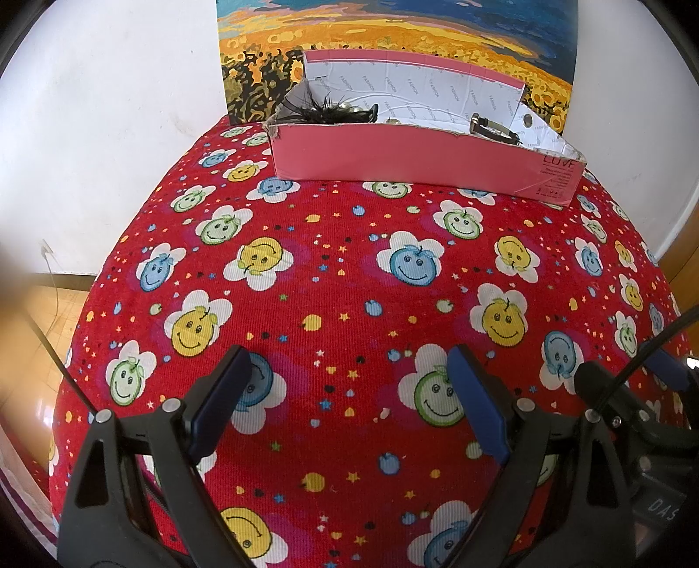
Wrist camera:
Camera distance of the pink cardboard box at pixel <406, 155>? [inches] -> 6.7 in
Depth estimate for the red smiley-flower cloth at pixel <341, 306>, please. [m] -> 0.131 m
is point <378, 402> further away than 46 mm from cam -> yep
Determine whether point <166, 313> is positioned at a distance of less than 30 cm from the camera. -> yep
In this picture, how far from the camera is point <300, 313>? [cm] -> 12.9 cm
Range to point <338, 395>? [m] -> 0.104 m
